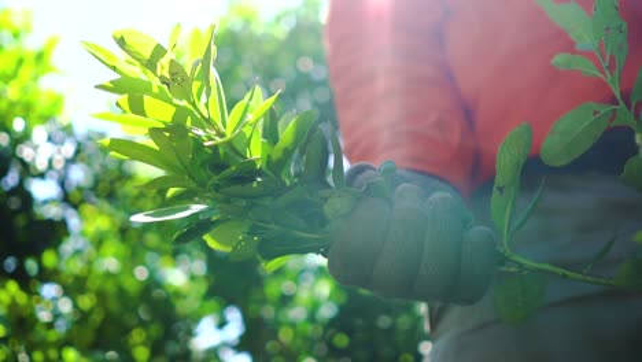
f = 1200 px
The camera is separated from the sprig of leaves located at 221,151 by 720 millimetres.
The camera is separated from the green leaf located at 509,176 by 710 millimetres.
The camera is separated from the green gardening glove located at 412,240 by 747 millimetres.
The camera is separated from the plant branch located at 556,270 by 706 millimetres.
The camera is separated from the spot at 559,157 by 725 millimetres.
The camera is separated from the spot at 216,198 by 719 millimetres.
